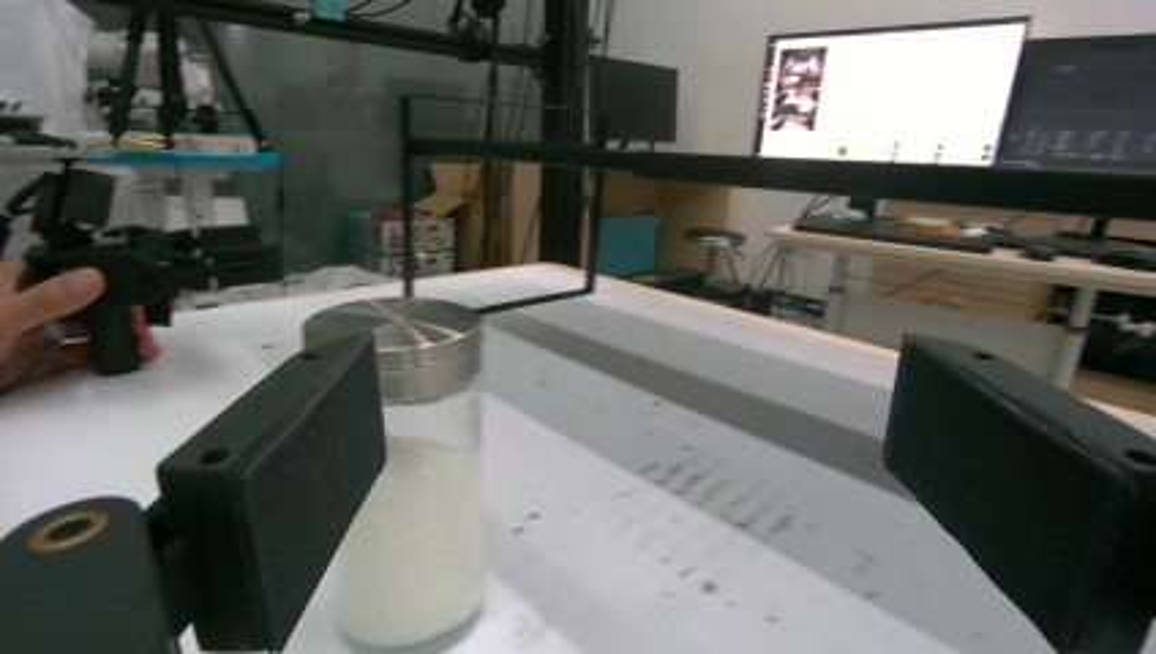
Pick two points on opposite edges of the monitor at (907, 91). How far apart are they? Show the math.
Actual size ≈ 60.7 cm
Edges: (762, 91), (1010, 91)
Size in the image = 1010 − 762 = 248 px
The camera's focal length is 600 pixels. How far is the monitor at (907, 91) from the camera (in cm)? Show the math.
Distance = focal length × actual size ÷ size in the image = 600 × 60.7 ÷ 248 = 146.9 cm
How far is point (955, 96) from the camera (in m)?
1.430
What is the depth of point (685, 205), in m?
3.536
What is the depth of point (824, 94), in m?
1.630
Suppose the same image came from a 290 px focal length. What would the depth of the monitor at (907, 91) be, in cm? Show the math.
Distance = focal length × actual size ÷ size in the image = 290 × 60.7 ÷ 248 = 71.0 cm
